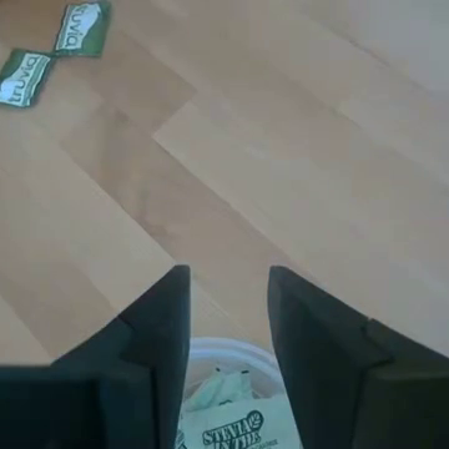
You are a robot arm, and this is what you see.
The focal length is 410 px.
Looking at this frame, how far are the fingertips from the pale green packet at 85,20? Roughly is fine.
0.28 m

